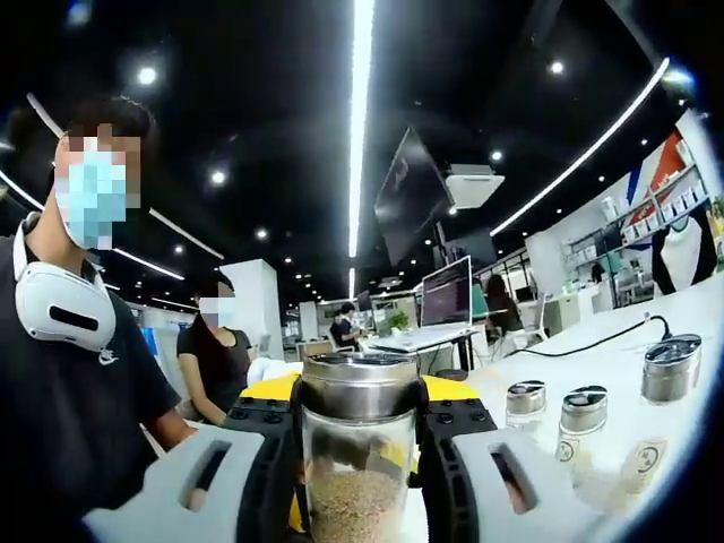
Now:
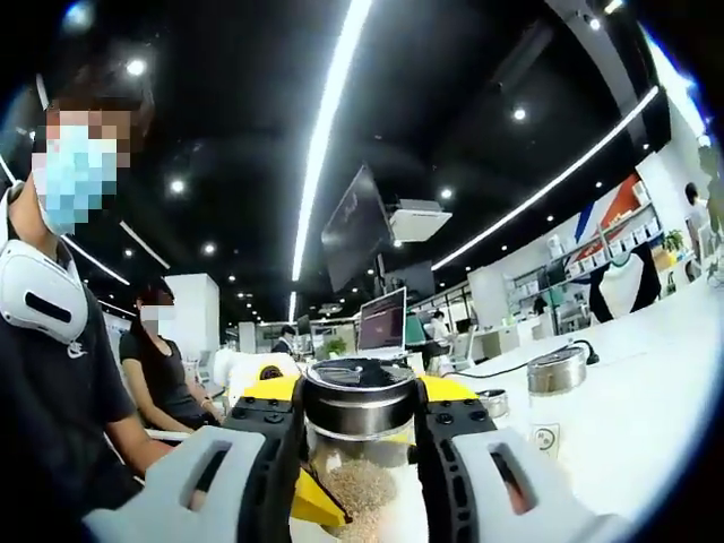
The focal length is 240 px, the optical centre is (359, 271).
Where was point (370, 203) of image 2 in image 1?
[422, 167]
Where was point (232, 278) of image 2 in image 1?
[288, 261]
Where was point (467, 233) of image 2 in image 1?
[521, 196]
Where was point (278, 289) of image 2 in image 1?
[336, 266]
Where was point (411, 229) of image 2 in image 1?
[464, 195]
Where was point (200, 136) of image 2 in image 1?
[234, 127]
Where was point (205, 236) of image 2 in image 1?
[255, 223]
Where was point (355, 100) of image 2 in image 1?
[387, 68]
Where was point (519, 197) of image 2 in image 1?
[568, 157]
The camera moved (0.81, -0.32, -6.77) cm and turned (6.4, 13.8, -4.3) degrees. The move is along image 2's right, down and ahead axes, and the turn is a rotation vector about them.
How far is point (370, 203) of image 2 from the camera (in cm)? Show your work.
Match in image 1: (422, 167)
Lens distortion: too large to triangulate
Depth by eye: about 85.8 cm
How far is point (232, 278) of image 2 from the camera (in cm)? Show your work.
Match in image 1: (288, 261)
Lens distortion: too large to triangulate
Depth by eye: about 519.6 cm
